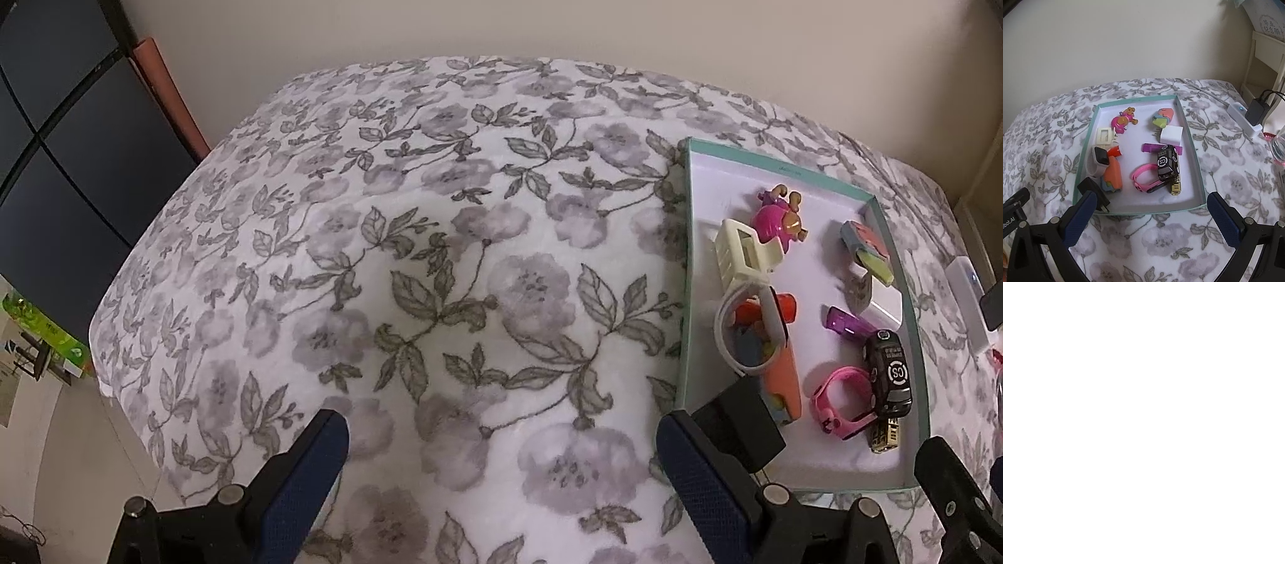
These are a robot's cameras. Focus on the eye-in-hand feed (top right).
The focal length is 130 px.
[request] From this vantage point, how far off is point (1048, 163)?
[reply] 12 in
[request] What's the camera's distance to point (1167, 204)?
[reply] 8 in
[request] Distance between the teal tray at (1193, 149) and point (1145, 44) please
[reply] 17 in
